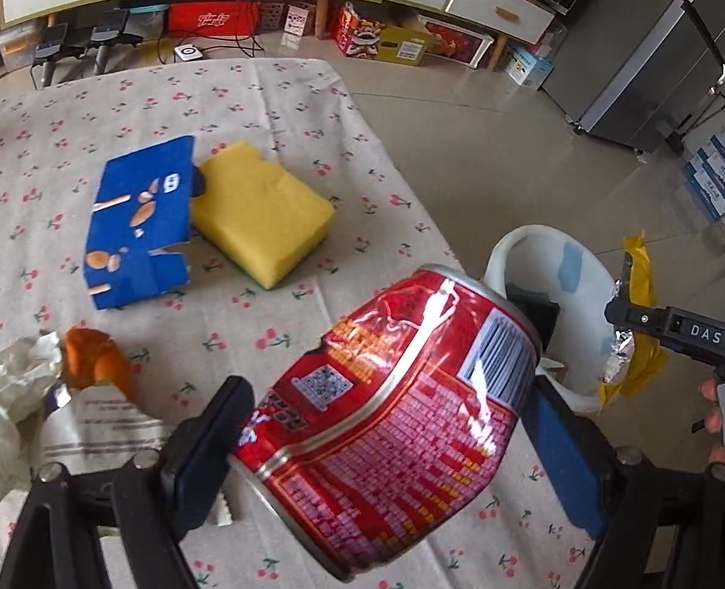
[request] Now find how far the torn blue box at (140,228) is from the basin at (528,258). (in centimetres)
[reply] 35.9 centimetres.
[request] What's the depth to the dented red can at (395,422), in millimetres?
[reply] 84 millimetres.
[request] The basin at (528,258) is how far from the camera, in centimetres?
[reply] 37.3 centimetres.
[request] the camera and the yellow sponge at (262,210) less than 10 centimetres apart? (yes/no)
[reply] No.
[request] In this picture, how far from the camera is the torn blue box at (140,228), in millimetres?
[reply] 175 millimetres.
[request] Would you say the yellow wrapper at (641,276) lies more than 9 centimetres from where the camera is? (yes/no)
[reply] Yes.
